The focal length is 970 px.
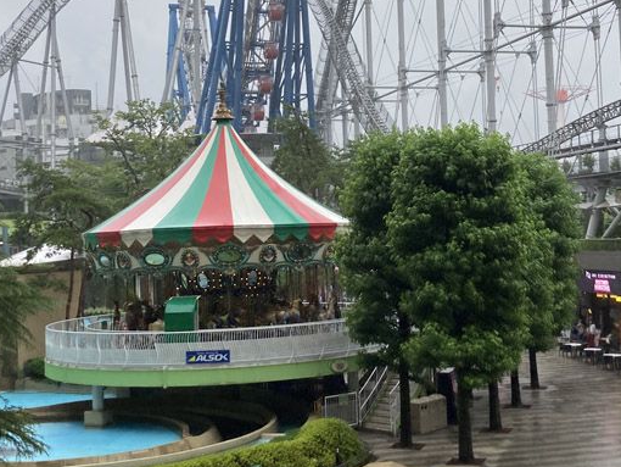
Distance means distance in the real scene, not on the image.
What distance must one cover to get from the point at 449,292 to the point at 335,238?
4467 millimetres

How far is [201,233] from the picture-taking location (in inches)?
892

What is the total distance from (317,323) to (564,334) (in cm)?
1777

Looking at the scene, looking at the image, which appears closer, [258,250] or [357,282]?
[357,282]

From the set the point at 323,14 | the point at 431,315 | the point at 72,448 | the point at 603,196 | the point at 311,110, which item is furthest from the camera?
the point at 323,14

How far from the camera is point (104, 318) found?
26836mm

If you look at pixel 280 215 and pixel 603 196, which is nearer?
pixel 280 215

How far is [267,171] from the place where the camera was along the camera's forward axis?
86.6 ft

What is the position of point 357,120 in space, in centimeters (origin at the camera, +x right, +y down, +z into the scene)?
(252, -608, 5160)

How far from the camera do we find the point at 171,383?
21397 mm

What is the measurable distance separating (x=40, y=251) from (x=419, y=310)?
24021 mm

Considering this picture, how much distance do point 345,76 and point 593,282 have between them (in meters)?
25.4

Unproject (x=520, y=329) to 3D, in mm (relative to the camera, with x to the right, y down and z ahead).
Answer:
(4003, 1827, 18437)

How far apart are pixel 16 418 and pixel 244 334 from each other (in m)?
9.11

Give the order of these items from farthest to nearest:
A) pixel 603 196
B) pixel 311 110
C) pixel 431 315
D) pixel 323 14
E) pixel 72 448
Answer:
pixel 323 14, pixel 311 110, pixel 603 196, pixel 72 448, pixel 431 315

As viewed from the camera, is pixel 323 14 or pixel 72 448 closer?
pixel 72 448

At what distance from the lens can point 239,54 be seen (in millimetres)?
47510

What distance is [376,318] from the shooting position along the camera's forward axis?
1919cm

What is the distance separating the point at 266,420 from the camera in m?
23.6

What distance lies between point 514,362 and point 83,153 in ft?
187

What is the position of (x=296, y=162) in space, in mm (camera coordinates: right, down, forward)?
(-551, -2807, 38248)

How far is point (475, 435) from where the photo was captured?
69.9 feet

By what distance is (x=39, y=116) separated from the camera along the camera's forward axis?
67786 millimetres
